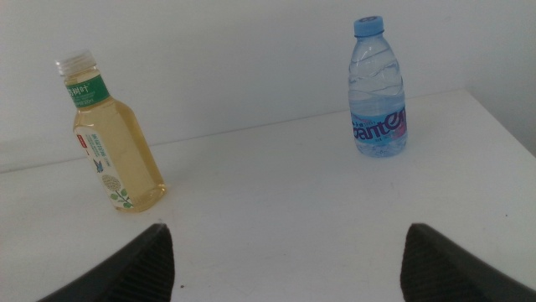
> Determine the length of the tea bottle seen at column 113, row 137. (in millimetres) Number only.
201
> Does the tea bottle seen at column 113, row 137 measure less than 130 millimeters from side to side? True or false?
True
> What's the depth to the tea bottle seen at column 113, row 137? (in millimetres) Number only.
444
